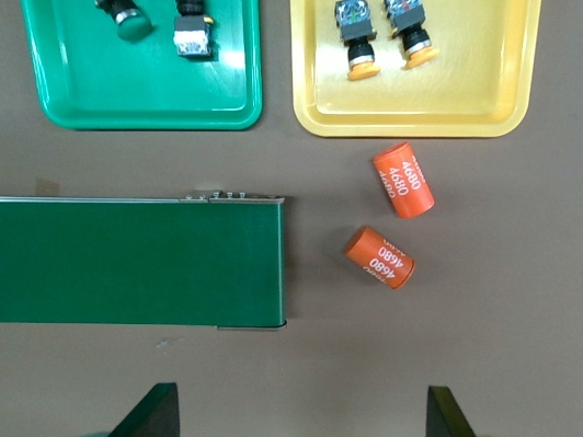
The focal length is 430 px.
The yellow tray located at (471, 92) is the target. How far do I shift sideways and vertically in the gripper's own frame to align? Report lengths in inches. Right: 6.9 inches / up: 7.7 inches.
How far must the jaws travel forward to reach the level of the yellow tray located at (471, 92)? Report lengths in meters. 0.356 meters.
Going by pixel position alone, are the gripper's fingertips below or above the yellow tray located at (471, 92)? Below.
